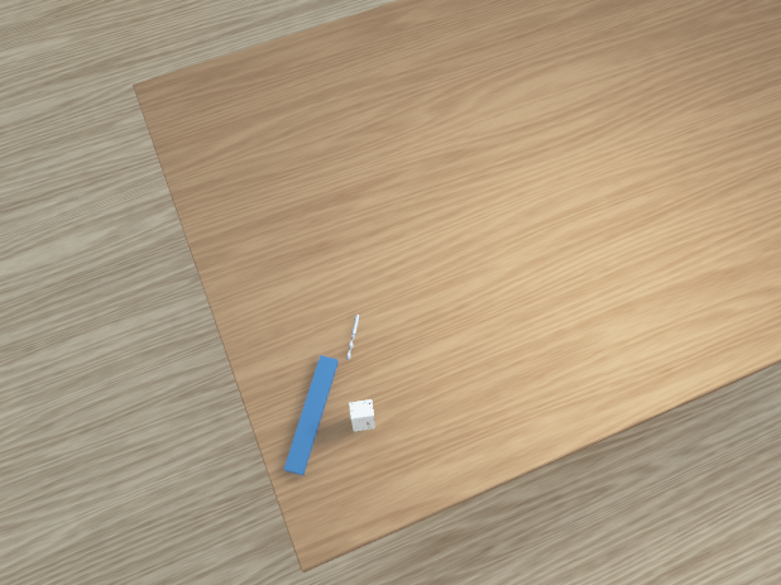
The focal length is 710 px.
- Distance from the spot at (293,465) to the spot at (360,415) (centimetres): 12
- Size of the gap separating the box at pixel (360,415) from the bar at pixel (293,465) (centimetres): 4
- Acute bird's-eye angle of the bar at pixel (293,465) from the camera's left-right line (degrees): 75
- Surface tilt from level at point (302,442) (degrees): 0
